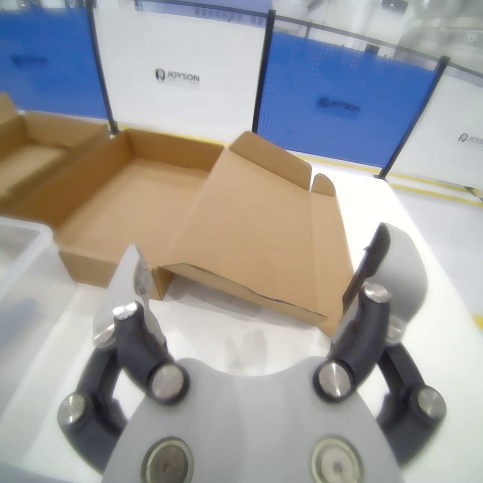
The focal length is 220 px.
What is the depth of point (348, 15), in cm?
165.4
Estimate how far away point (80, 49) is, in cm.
185.2
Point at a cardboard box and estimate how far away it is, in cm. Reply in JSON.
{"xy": [235, 218], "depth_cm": 33.0}
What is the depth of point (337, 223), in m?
0.432
